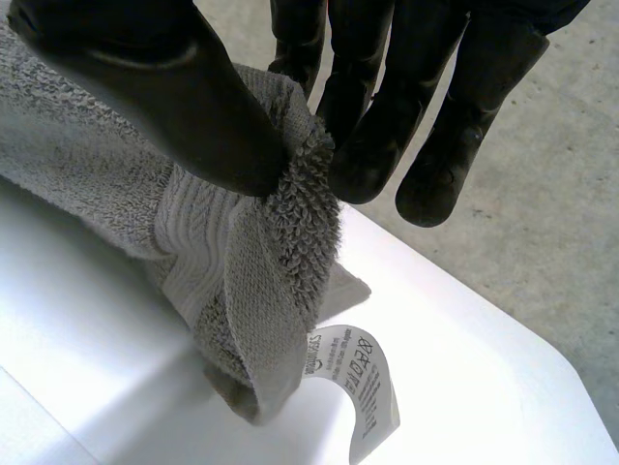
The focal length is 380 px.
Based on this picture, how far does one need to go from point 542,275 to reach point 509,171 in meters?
0.166

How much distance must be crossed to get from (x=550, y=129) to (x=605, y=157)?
7.9 cm

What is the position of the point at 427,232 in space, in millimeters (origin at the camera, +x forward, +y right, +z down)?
(621, 197, 4)

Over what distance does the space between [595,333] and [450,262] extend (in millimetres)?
229

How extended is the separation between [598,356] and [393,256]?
345mm

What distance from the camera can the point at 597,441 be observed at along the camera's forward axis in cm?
40.3

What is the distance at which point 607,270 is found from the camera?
0.540m

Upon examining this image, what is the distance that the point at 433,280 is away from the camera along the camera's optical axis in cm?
56.2

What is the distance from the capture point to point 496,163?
563 millimetres

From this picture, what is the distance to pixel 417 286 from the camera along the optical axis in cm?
51.6

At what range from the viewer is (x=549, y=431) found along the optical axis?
0.372 metres

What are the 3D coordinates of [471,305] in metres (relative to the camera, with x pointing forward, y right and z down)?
(0.556, 0.242, 0.112)

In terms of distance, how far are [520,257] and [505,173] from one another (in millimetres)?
130

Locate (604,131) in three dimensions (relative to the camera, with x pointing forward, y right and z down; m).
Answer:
(0.507, 0.402, -0.132)

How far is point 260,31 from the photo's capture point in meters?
0.650

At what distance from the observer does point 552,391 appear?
45.1 centimetres

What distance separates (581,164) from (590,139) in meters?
0.033

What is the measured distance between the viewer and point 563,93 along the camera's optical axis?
0.515 meters
